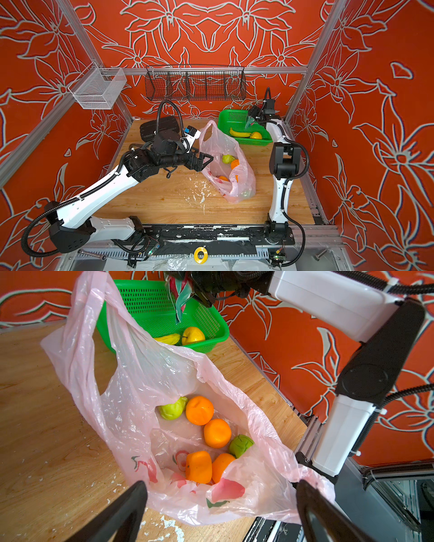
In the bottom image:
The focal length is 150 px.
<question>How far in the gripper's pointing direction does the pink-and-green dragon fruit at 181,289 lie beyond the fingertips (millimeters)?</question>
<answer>Around 395 mm forward.</answer>
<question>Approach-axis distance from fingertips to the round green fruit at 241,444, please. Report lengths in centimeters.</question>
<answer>24.9 cm from the fingertips.</answer>
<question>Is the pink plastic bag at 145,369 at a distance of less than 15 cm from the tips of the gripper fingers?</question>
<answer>No</answer>
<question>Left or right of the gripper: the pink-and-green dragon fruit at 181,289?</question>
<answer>My answer: left.</answer>
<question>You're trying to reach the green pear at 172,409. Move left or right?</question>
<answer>My answer: left.</answer>
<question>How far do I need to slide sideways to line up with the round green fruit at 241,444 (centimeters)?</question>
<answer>5.9 cm to the right, more or less.</answer>
